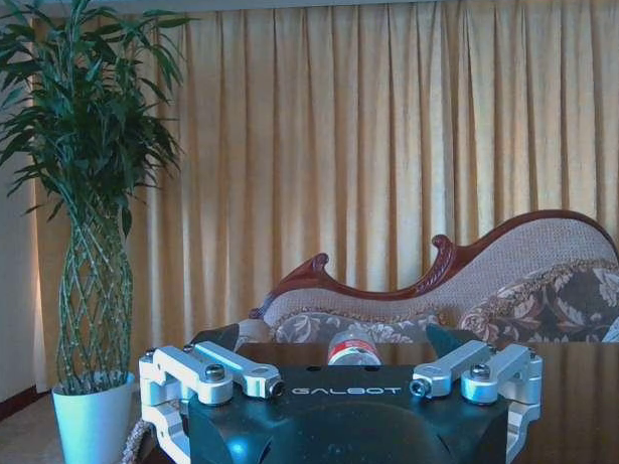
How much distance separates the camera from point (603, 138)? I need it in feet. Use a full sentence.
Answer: The camera is separated from point (603, 138) by 7.6 ft.
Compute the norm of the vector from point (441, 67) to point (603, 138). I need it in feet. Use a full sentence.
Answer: Measured in 3D, the distance from point (441, 67) to point (603, 138) is 3.4 ft.
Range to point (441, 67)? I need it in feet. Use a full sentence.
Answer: From the lens, point (441, 67) is about 7.7 ft away.
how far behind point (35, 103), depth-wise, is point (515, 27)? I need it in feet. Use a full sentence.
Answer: Seen from the camera, point (515, 27) lies further off than point (35, 103) by about 2.2 ft.
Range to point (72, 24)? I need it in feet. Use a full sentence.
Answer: The estimated depth of point (72, 24) from the camera is 5.5 ft.
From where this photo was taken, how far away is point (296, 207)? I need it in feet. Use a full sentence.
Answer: The range from the camera to point (296, 207) is 7.9 ft.
